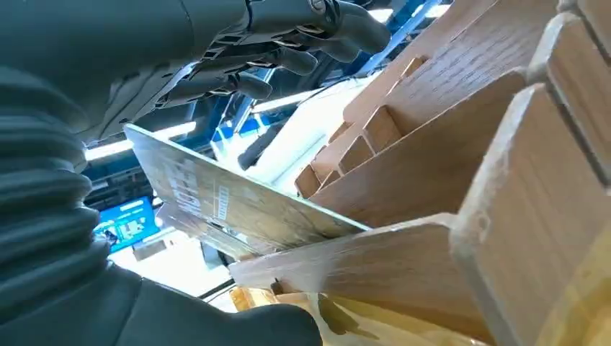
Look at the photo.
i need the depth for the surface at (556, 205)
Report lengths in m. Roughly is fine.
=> 0.04 m
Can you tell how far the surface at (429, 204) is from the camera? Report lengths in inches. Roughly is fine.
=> 3 in
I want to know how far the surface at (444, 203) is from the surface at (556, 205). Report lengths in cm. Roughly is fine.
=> 4 cm
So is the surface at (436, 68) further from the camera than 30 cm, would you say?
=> No
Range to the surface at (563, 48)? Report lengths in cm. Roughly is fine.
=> 5 cm
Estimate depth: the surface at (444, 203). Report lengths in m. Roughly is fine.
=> 0.08 m
